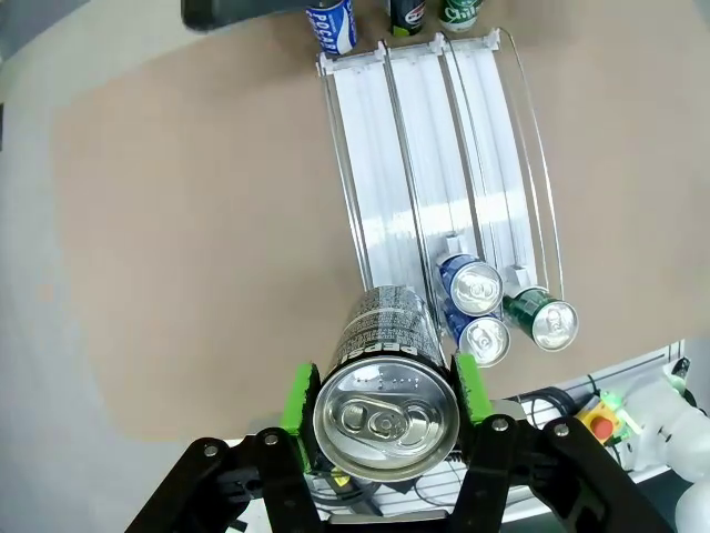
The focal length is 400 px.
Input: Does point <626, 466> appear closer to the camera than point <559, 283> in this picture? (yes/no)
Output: no
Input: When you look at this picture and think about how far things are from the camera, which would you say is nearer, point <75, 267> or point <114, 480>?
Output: point <75, 267>
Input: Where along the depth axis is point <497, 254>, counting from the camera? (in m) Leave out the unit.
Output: 0.492
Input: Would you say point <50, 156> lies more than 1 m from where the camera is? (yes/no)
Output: no
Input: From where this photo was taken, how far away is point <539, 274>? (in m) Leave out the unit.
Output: 0.502
